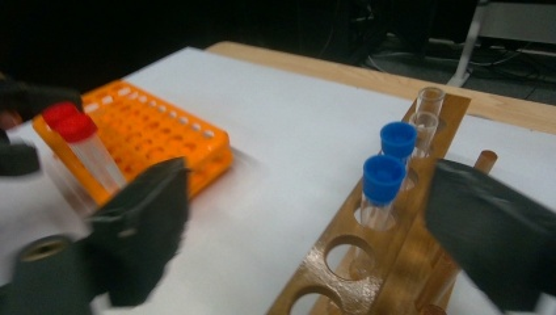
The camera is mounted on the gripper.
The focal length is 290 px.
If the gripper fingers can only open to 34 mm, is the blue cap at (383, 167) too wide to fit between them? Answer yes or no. No.
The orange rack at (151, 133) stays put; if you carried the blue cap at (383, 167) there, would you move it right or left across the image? left
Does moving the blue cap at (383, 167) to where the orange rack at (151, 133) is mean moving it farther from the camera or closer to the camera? farther
